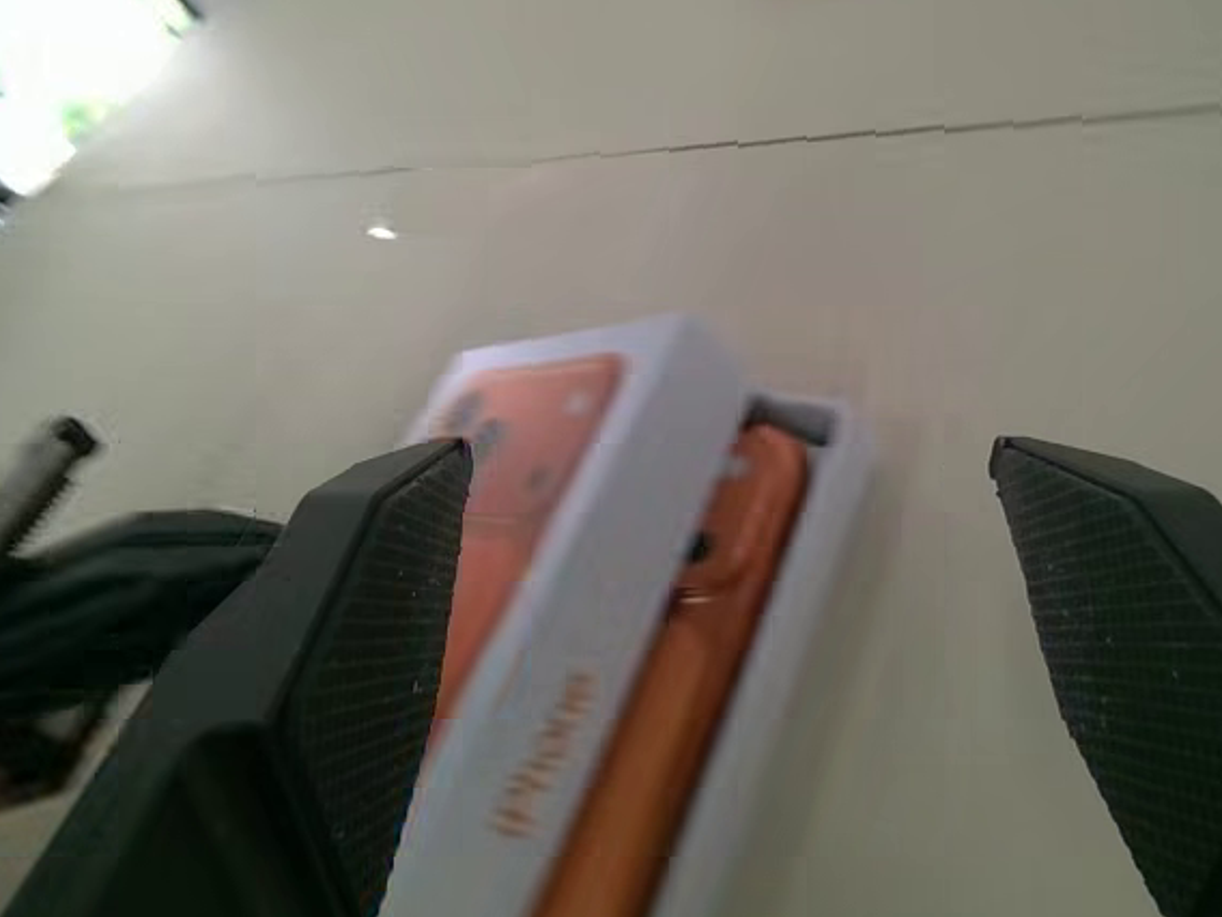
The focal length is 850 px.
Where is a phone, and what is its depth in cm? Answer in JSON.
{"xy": [605, 881], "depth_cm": 14.4}
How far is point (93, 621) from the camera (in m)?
0.17
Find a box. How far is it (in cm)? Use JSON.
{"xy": [547, 689], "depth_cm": 15.5}
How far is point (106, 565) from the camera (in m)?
0.18
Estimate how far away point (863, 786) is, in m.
0.15
